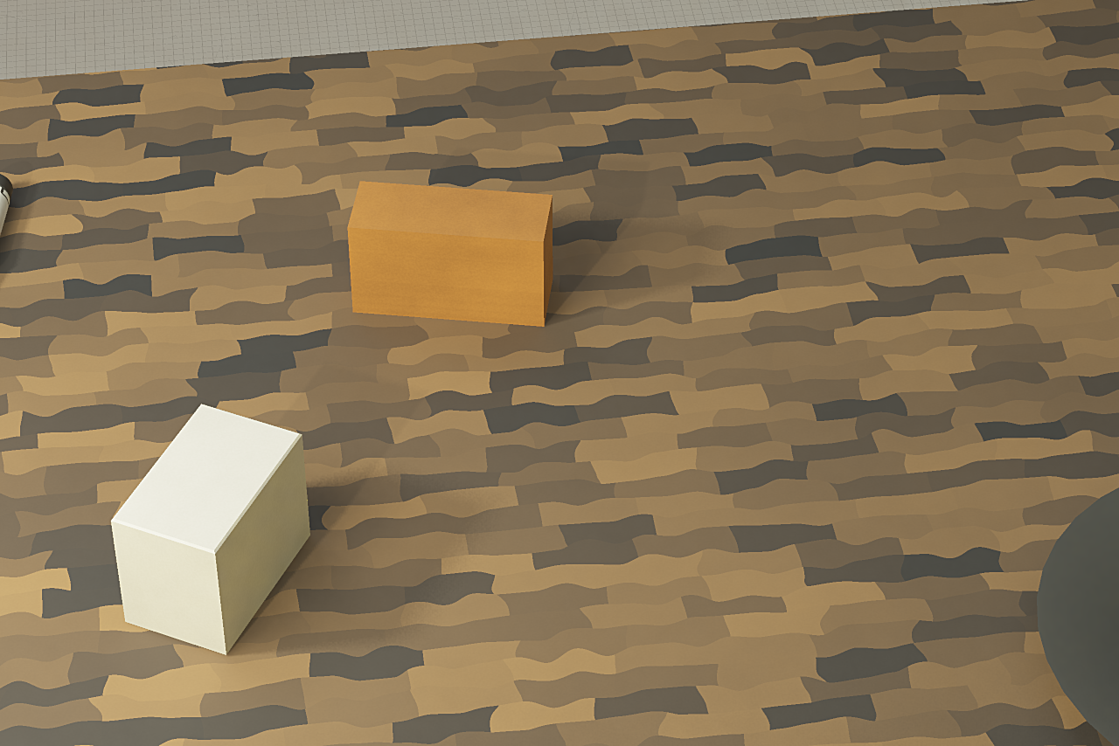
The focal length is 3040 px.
Query: Calculate the distance from the box at pixel (211, 528) to point (529, 272). (Unit: m)
Result: 0.21
Query: Can you tell if point (608, 47) is closer to the camera than the box at pixel (211, 528)? Answer yes or no.
Result: No
Query: How distant is the block at pixel (451, 253) from point (274, 417) (m)?
Result: 0.10
Query: Find the distance between the block at pixel (451, 253) and the camera. (Unit: m)
Result: 1.25
